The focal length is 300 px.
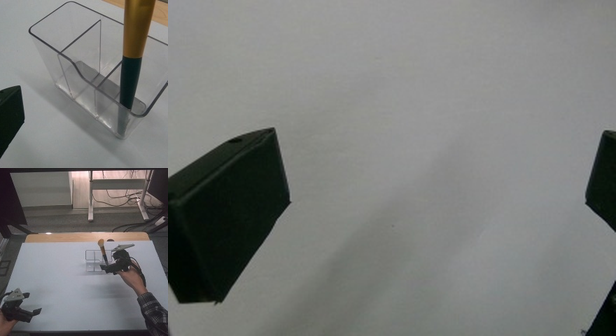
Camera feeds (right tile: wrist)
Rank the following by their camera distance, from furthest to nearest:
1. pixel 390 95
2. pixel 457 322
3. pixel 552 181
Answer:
1. pixel 390 95
2. pixel 552 181
3. pixel 457 322

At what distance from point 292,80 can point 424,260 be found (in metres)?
0.132

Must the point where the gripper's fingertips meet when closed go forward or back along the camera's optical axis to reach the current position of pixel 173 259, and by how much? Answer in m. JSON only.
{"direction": "back", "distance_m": 0.045}

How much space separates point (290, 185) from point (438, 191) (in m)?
0.076

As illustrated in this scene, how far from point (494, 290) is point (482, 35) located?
173 mm

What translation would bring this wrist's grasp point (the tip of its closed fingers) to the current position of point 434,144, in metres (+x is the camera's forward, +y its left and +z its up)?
(0.067, -0.010, 0.009)

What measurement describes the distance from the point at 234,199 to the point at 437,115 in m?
0.134

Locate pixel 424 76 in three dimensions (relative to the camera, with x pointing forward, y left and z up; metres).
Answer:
(0.196, -0.022, 0.060)

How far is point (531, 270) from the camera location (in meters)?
0.144

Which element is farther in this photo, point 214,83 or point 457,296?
point 214,83

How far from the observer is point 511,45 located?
213 millimetres

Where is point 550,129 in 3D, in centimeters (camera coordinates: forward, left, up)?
(18.2, -10.0, 2.4)

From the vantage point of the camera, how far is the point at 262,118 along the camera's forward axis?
177mm

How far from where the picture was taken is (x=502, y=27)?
22.1 centimetres

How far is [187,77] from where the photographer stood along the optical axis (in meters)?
0.187

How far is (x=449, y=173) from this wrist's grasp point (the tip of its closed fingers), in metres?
0.062

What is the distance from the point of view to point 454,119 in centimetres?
18.2

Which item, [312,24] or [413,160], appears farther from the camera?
[312,24]

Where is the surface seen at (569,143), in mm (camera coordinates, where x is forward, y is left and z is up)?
(179, -110, 15)

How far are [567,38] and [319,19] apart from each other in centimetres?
18.4

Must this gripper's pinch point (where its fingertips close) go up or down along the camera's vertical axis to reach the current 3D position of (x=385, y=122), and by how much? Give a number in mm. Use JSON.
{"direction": "up", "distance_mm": 22}

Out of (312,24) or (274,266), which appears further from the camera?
(312,24)

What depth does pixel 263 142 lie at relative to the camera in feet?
0.273

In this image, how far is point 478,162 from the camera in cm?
17.0

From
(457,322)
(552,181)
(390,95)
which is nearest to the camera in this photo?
(457,322)

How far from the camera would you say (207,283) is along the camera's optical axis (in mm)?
64

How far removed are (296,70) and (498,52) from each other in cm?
13.8
